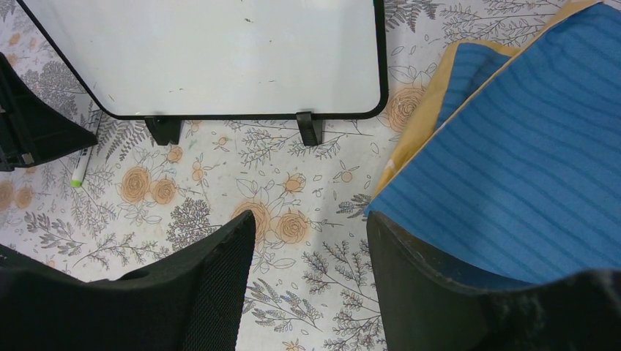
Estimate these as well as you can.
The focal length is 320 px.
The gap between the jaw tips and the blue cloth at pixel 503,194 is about 0.14 meters.
